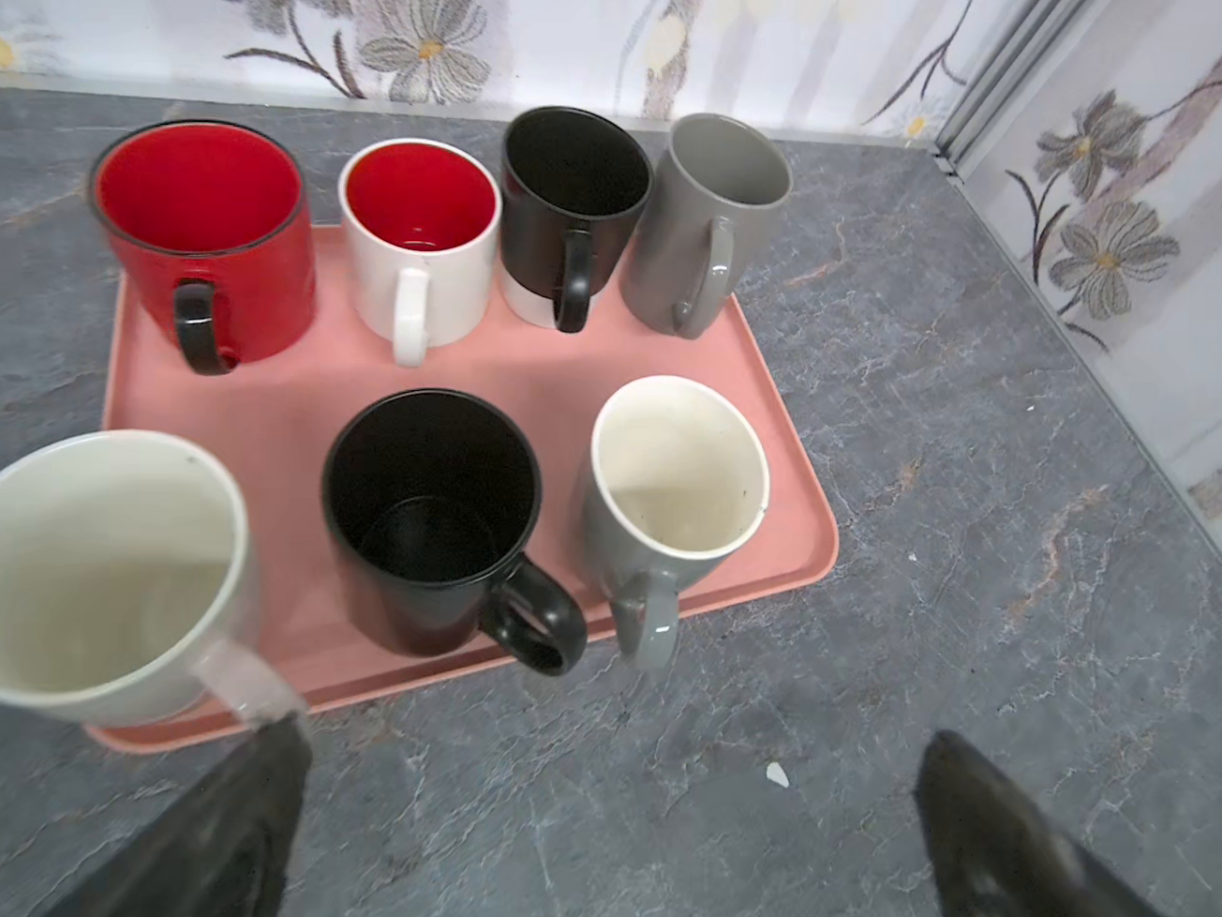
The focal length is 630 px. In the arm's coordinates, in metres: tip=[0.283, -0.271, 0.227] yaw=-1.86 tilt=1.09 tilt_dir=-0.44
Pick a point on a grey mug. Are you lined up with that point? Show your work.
Grey mug: pixel (705, 231)
Going straight down, the gripper lands at: (461, 826)
Gap right in the picture ≈ 0.097 m
Gap up in the picture ≈ 0.269 m
Picture right, in the arm's axes = (cos(yaw), sin(yaw)) = (cos(-1.86), sin(-1.86)) = (-0.285, -0.958)
Picture up, in the arm's axes = (-sin(yaw), cos(yaw)) = (0.958, -0.285)
Move = gap right · picture right + gap up · picture up = 0.097 · (-0.285, -0.958) + 0.269 · (0.958, -0.285) = (0.230, -0.170) m
Target = tip + move = (0.283, -0.271) + (0.230, -0.170) = (0.513, -0.441) m
Length of the move = √(0.230² + (-0.170)²) = 0.286 m
Lined up (within 0.02 m)? 0.286 ≥ 0.02, so no
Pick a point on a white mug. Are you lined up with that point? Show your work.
White mug: pixel (417, 196)
Going straight down, the gripper lands at: (461, 826)
Gap right in the picture ≈ -0.067 m
Gap up in the picture ≈ 0.294 m
Picture right, in the arm's axes = (cos(yaw), sin(yaw)) = (cos(-1.86), sin(-1.86)) = (-0.285, -0.958)
Picture up, in the arm's axes = (-sin(yaw), cos(yaw)) = (0.958, -0.285)
Move = gap right · picture right + gap up · picture up = -0.067 · (-0.285, -0.958) + 0.294 · (0.958, -0.285) = (0.301, -0.020) m
Target = tip + move = (0.283, -0.271) + (0.301, -0.020) = (0.584, -0.291) m
Length of the move = √(0.301² + (-0.020)²) = 0.302 m
Lined up (within 0.02 m)? 0.302 ≥ 0.02, so no
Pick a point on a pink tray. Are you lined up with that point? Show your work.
Pink tray: pixel (267, 414)
Going straight down, the gripper lands at: (461, 826)
Gap right in the picture ≈ -0.123 m
Gap up in the picture ≈ 0.175 m
Picture right, in the arm's axes = (cos(yaw), sin(yaw)) = (cos(-1.86), sin(-1.86)) = (-0.285, -0.958)
Picture up, in the arm's axes = (-sin(yaw), cos(yaw)) = (0.958, -0.285)
Move = gap right · picture right + gap up · picture up = -0.123 · (-0.285, -0.958) + 0.175 · (0.958, -0.285) = (0.203, 0.068) m
Target = tip + move = (0.283, -0.271) + (0.203, 0.068) = (0.486, -0.203) m
Length of the move = √(0.203² + 0.068²) = 0.214 m
Lined up (within 0.02 m)? 0.214 ≥ 0.02, so no
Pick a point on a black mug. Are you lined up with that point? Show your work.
Black mug: pixel (573, 164)
Going straight down, the gripper lands at: (461, 826)
Gap right in the picture ≈ 0.023 m
Gap up in the picture ≈ 0.324 m
Picture right, in the arm's axes = (cos(yaw), sin(yaw)) = (cos(-1.86), sin(-1.86)) = (-0.285, -0.958)
Picture up, in the arm's axes = (-sin(yaw), cos(yaw)) = (0.958, -0.285)
Move = gap right · picture right + gap up · picture up = 0.023 · (-0.285, -0.958) + 0.324 · (0.958, -0.285) = (0.304, -0.114) m
Target = tip + move = (0.283, -0.271) + (0.304, -0.114) = (0.587, -0.385) m
Length of the move = √(0.304² + (-0.114)²) = 0.325 m
Lined up (within 0.02 m)? 0.325 ≥ 0.02, so no
